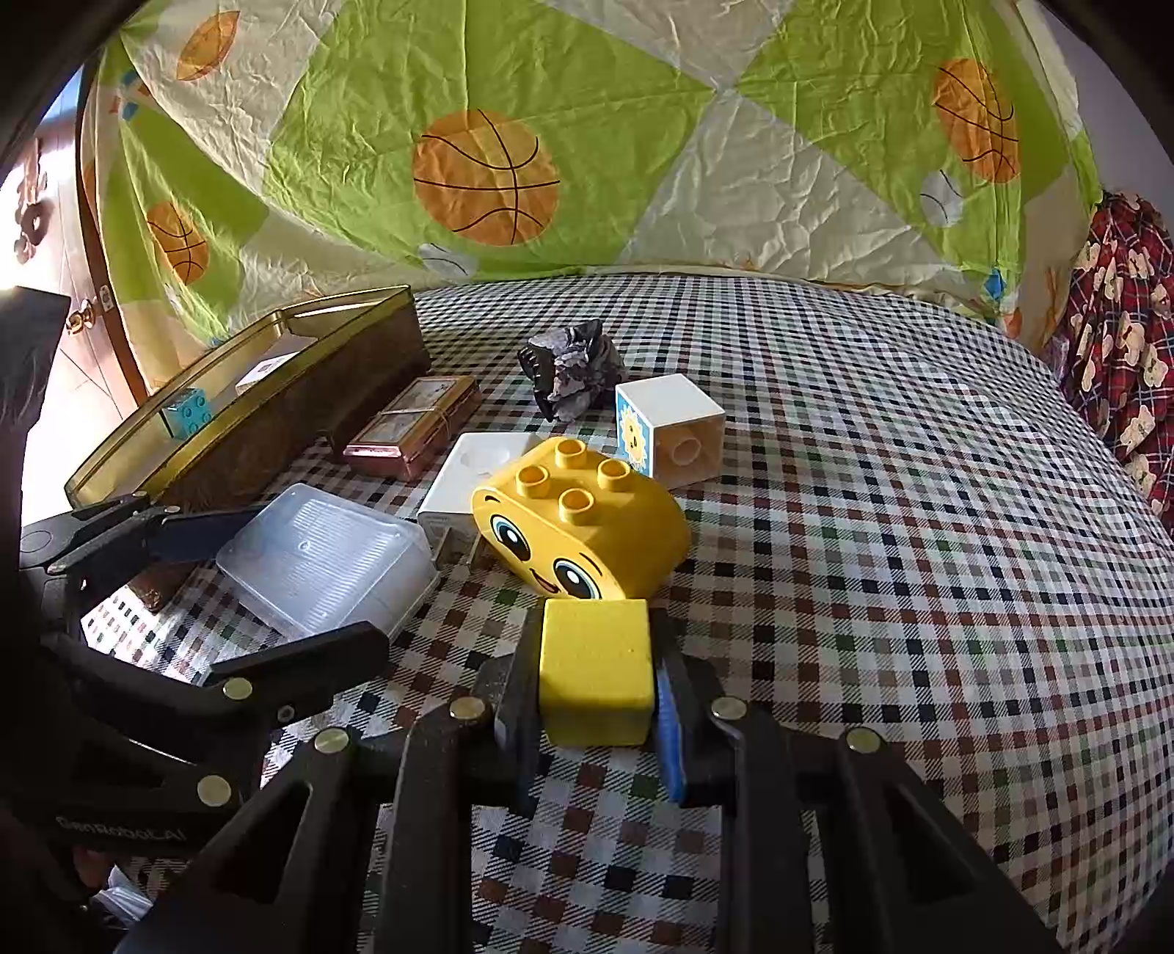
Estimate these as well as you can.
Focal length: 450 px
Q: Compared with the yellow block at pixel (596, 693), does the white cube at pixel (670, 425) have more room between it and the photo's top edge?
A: no
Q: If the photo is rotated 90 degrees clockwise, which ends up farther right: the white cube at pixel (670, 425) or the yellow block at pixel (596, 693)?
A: the white cube
